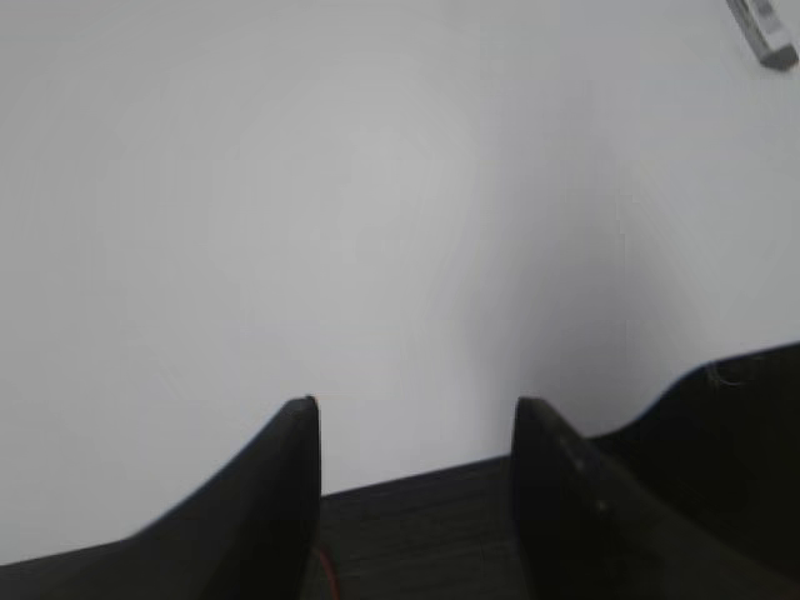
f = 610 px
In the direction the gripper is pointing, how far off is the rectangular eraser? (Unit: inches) approx. 8.3 in
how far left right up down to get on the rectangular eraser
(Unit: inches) right: 6.3 in, up: 3.4 in
